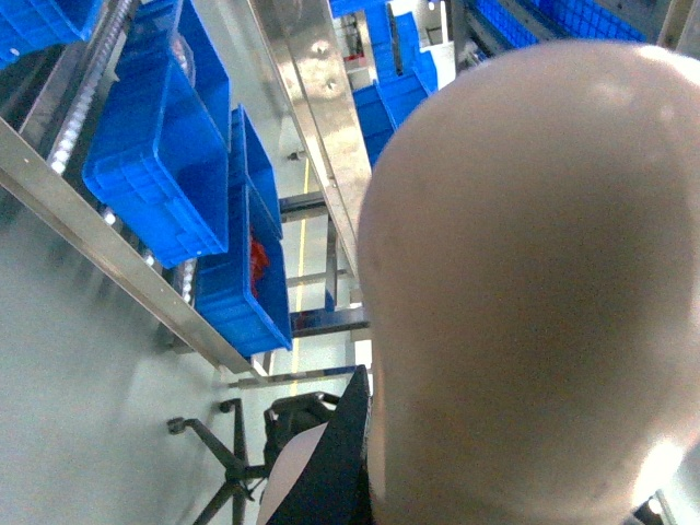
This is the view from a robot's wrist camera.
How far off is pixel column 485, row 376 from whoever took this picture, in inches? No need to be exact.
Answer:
2 inches.
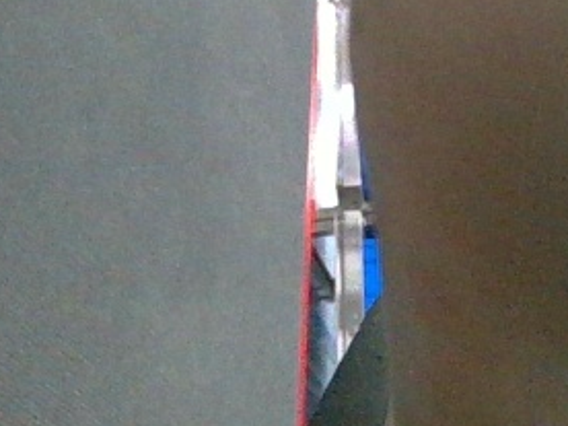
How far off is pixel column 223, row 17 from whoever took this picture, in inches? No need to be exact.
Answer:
23 inches.
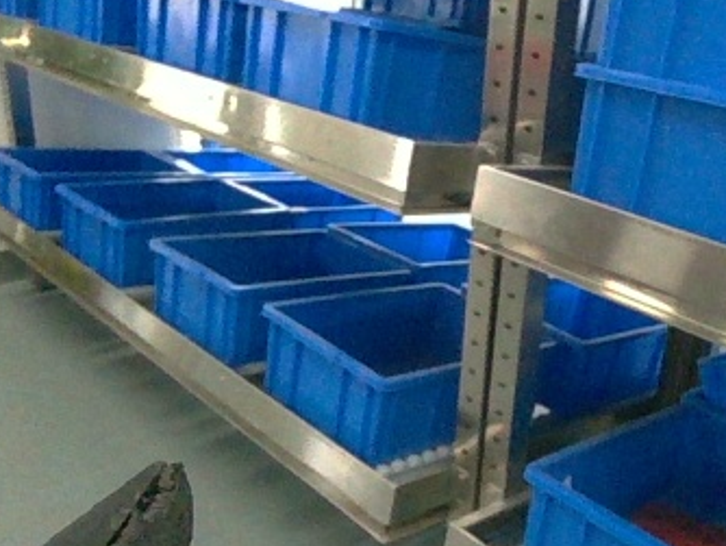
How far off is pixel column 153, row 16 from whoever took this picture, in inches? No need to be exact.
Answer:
71 inches.
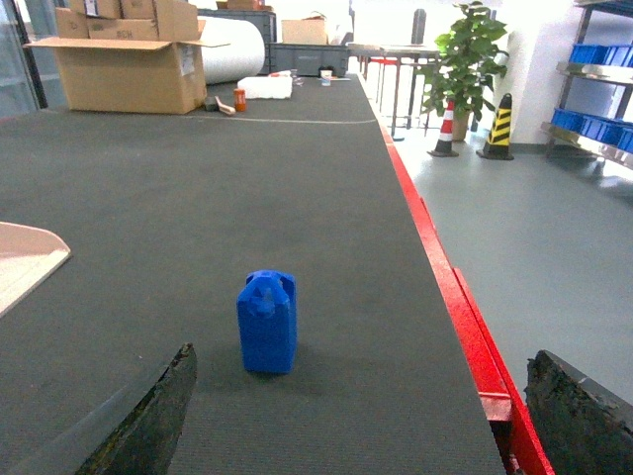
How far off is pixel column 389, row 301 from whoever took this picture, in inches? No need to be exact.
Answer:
19 inches.
